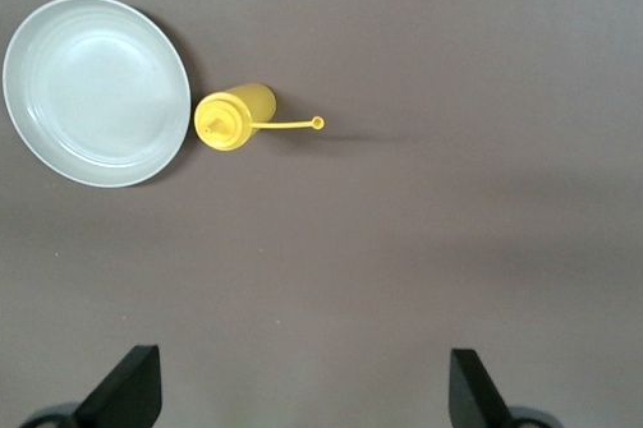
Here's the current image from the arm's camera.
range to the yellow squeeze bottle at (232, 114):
38.7 cm
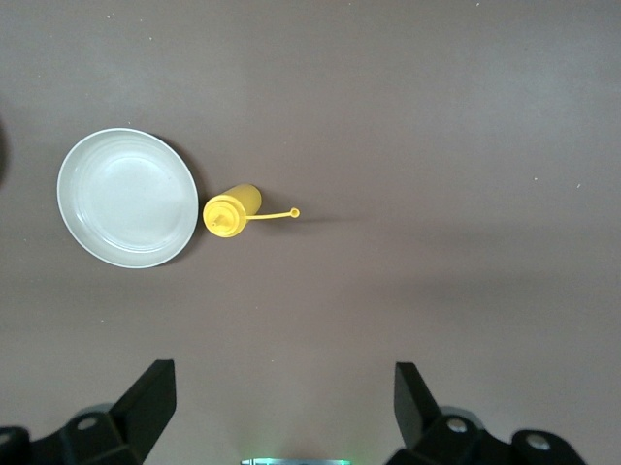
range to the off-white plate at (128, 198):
53.9 cm
